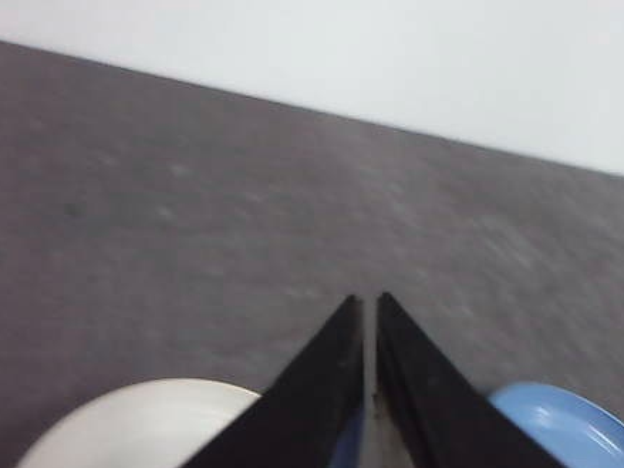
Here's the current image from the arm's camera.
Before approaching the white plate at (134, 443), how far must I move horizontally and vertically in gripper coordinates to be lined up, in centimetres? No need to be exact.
left by 14, then down by 23
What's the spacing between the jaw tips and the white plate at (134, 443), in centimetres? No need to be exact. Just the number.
34
